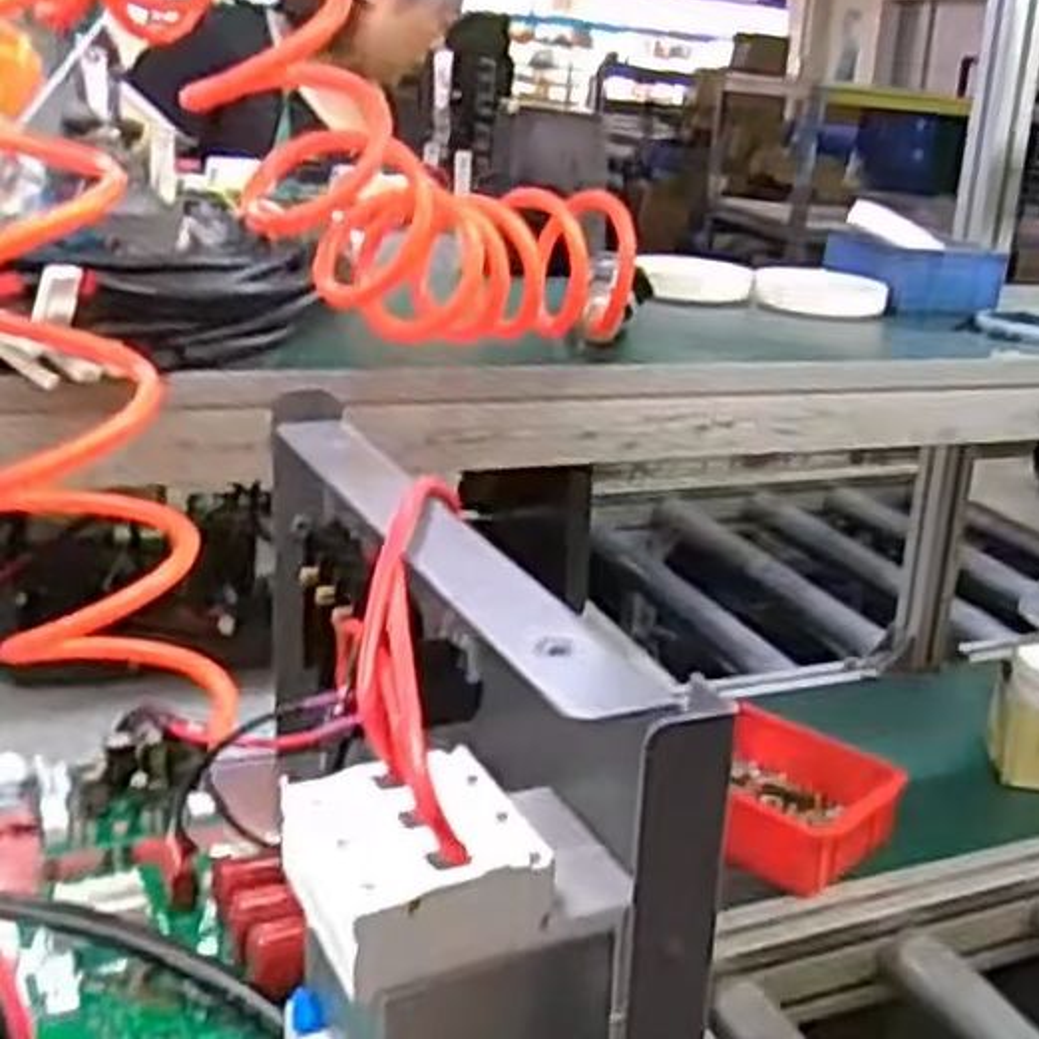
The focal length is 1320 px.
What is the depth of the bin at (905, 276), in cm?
107.4
